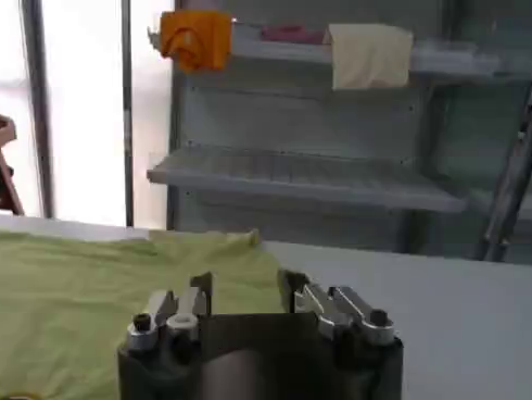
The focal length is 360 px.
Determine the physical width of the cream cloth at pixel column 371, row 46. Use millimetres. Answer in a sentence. I'd estimate 193 millimetres.
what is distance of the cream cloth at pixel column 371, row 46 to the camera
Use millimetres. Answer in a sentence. The depth is 899 millimetres.
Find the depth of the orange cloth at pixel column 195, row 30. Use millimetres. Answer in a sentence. It's about 907 millimetres away.
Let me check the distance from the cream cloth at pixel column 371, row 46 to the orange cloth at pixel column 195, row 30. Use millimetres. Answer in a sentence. My estimate is 445 millimetres.
